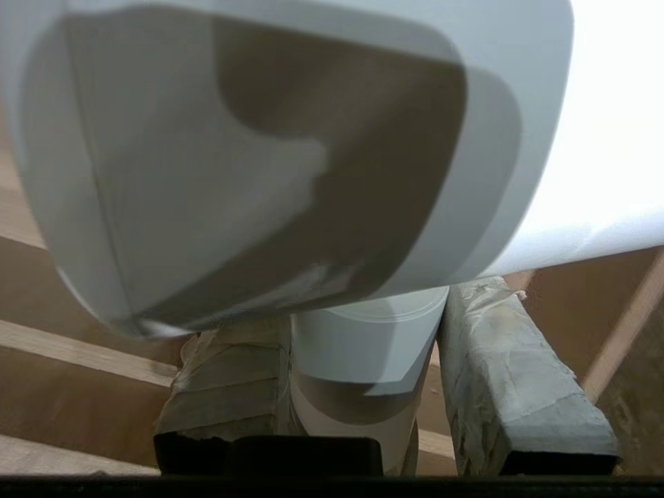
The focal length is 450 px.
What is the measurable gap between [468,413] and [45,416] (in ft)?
0.861

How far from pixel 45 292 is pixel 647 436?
0.519 metres

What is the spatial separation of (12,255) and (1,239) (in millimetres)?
22

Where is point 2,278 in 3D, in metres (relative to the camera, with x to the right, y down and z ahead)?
(-0.248, 0.022, 0.327)

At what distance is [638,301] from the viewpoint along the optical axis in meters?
0.313

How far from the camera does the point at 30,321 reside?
30.2cm

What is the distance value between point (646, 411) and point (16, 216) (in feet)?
1.866

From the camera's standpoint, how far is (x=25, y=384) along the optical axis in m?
0.265

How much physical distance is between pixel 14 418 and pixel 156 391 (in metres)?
0.080

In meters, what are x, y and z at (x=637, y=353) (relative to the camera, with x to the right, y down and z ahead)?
(0.290, 0.100, 0.426)

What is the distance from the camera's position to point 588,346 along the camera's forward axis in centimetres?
33.8

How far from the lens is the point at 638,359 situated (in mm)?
425

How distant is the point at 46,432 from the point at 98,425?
0.087 feet

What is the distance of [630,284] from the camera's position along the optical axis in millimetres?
318

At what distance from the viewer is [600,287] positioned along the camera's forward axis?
34.0 centimetres

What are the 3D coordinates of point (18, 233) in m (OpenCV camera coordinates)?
(-0.257, -0.013, 0.356)

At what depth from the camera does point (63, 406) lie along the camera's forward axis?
0.858 ft

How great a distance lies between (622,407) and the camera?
427mm
